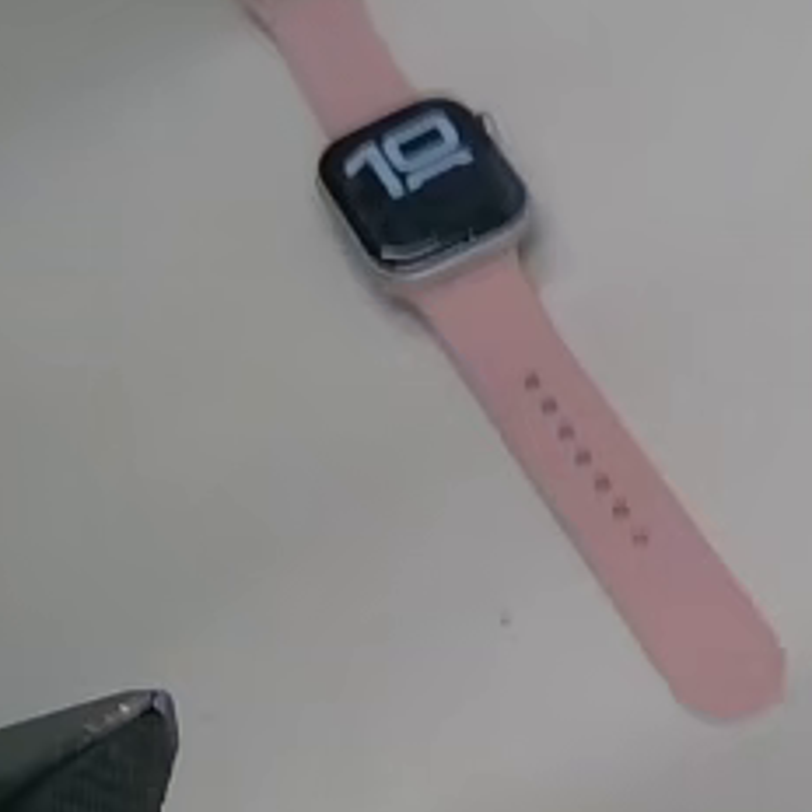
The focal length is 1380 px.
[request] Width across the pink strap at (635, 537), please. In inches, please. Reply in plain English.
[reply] The real-world width of the pink strap at (635, 537) is close to 0.8 inches.
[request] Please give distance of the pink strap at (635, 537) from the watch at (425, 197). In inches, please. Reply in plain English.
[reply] Straight-line distance, the pink strap at (635, 537) to the watch at (425, 197): 3.1 inches.
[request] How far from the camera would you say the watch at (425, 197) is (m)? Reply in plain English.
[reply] From the viewpoint of this photo, the watch at (425, 197) is 0.265 metres away.
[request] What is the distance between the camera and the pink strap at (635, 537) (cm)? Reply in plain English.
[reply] From the viewpoint of this photo, the pink strap at (635, 537) is 24.2 centimetres away.
